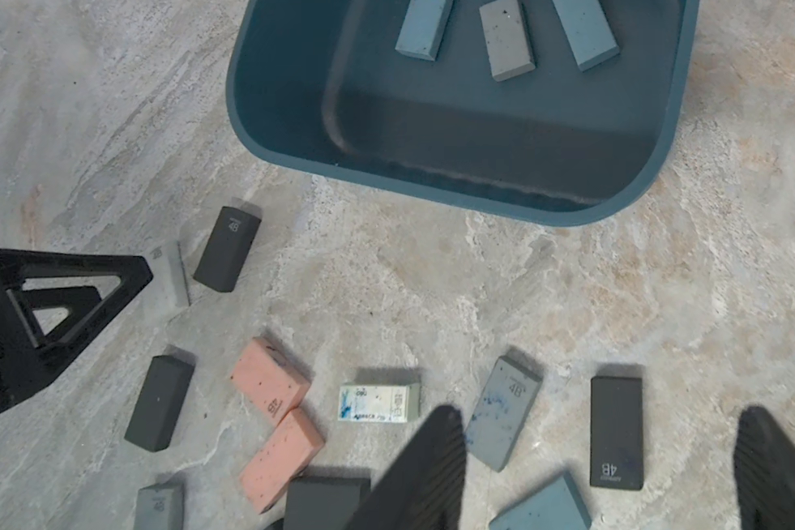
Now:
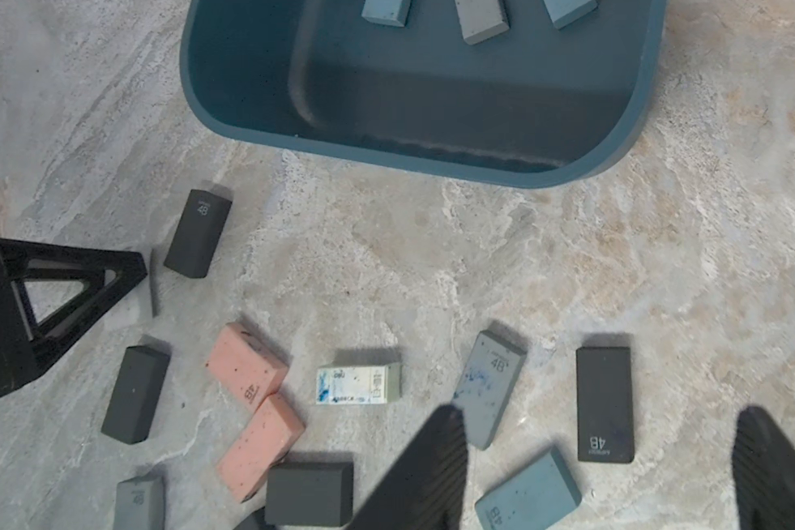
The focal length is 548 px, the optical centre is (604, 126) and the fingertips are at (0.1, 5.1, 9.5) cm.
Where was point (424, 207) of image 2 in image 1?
[447, 234]
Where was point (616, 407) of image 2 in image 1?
[628, 435]
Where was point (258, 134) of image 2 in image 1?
[295, 160]
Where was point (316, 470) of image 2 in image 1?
[334, 484]
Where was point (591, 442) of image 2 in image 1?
[603, 469]
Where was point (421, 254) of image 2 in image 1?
[443, 279]
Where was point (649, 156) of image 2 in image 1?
[665, 196]
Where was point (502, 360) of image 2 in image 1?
[519, 385]
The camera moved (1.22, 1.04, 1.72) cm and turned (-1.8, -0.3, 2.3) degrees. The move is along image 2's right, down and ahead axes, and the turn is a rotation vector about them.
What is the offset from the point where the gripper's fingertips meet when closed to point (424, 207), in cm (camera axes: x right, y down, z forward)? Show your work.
Match in image 1: (447, 234)
Lens distortion: small
Without the rotation = (447, 234) rotated by (1.8, 0.3, -2.3) degrees = (455, 222)
Parallax in x = 455 − 424 = 31 px
Pixels from centre = 455 − 604 = -149 px
Depth = (focal length × move right − pixels from centre × move ahead) / parallax = (548 × 1.22 − (-149) × 1.72) / 31 = (668.56 − (-256.28)) / 31 = 924.84 / 31 = 29.8 cm
Right of the camera ≈ -9.8 cm
Down from the camera ≈ 4.1 cm
From the fingertips = (right, down, depth) − fingertips = (-9.8, 4.1, 29.8) − (0.1, 5.1, 9.5) = (-9.9, -1.0, 20.3) cm
Between the fingers? no
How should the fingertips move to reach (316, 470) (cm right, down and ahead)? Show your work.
Match in image 1: (334, 484)
Lens distortion: small
Without the rotation = (334, 484) rotated by (1.8, 0.3, -2.3) degrees = (357, 469)
Parallax in x = 357 − 316 = 41 px
Pixels from centre = 357 − 604 = -247 px
Depth = (focal length × move right − pixels from centre × move ahead) / parallax = (548 × 1.22 − (-247) × 1.72) / 41 = (668.56 − (-424.84)) / 41 = 1093.4 / 41 = 26.7 cm
Right of the camera ≈ -14.1 cm
Down from the camera ≈ 15.7 cm
From the fingertips = (right, down, depth) − fingertips = (-14.1, 15.7, 26.7) − (0.1, 5.1, 9.5) = (-14.2, 10.6, 17.2) cm
Between the fingers? no
